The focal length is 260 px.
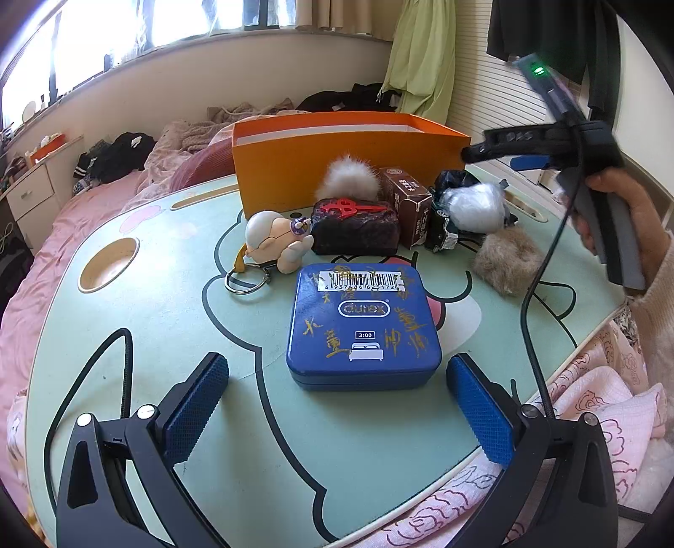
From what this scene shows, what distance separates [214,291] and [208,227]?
0.268 ft

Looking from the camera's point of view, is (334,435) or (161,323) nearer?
(334,435)

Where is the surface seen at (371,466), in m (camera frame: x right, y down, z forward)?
(0.016, 0.088, 0.101)

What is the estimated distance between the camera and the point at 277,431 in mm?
109

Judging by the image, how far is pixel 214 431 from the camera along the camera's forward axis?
3.99 inches

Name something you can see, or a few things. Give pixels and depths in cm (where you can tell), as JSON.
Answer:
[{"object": "orange rectangular cardboard box", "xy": [335, 153], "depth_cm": 21.8}, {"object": "blue square metal tin", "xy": [363, 325]}]

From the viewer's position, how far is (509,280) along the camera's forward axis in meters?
0.171

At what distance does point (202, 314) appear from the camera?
0.148m

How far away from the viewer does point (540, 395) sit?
117 mm

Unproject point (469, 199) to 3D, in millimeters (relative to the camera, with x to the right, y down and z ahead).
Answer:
(107, -68, 185)

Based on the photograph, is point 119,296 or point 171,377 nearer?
point 171,377

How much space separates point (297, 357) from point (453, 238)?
0.505 feet

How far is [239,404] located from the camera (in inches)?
4.51

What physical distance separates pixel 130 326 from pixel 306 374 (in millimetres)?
126

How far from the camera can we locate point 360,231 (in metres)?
0.183

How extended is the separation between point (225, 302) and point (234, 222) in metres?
0.095

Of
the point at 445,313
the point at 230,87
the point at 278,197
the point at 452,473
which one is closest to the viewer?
the point at 452,473

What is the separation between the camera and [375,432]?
11.5cm
